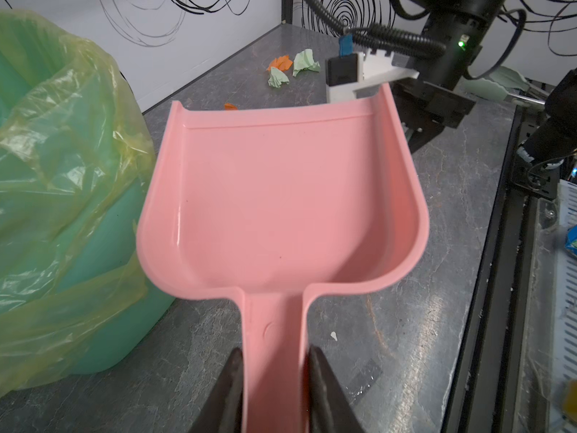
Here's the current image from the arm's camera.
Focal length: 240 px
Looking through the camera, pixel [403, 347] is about 30.9 centimeters away.
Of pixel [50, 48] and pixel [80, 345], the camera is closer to pixel [80, 345].
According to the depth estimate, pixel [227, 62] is 68.4 centimeters from the camera.
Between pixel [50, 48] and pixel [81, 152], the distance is 10.9 centimeters.
